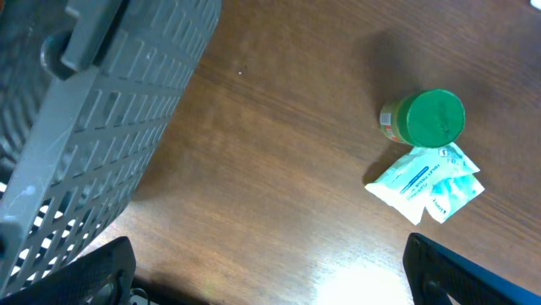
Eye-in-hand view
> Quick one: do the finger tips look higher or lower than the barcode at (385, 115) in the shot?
Lower.
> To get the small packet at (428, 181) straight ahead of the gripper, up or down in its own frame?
Down.
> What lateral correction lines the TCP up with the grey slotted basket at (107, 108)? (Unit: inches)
4.3 inches to the left.
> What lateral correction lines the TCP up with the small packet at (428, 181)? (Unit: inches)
8.0 inches to the right.
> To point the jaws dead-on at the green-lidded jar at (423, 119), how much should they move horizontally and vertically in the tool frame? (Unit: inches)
6.7 inches to the right, 1.1 inches down.
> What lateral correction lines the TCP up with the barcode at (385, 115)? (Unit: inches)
5.9 inches to the right.
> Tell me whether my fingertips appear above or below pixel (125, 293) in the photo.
Above.
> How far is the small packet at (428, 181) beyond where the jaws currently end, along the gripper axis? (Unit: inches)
9.1 inches.
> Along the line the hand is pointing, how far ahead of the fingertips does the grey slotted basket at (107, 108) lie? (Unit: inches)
4.2 inches.
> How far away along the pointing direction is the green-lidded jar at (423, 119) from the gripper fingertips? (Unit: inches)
8.7 inches.
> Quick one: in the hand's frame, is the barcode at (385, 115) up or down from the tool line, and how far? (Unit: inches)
1.6 inches down.
